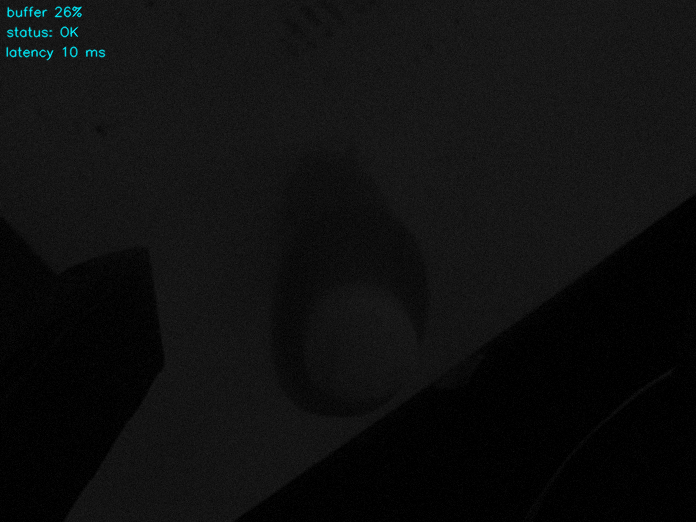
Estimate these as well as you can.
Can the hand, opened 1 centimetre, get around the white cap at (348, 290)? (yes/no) no
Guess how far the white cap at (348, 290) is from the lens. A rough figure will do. 16 centimetres
